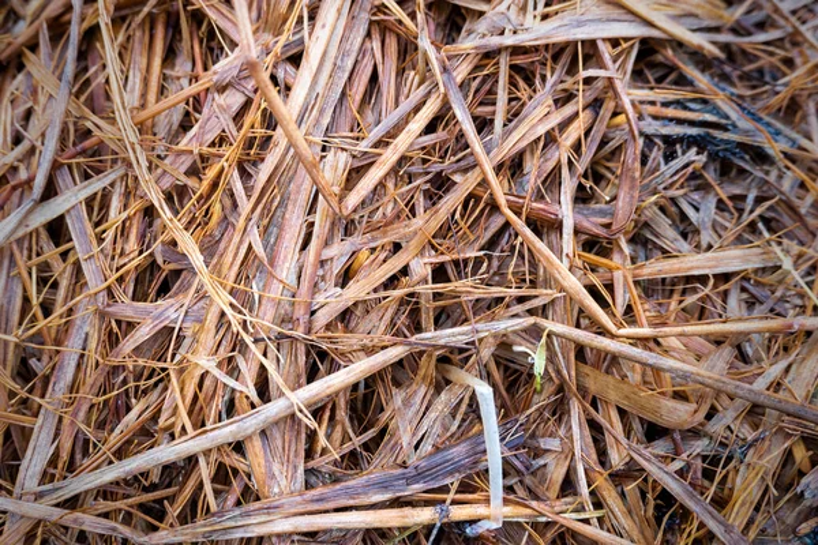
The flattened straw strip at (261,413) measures 8 mm across.
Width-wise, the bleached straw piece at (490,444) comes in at 6 mm.
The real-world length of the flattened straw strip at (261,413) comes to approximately 218 mm.
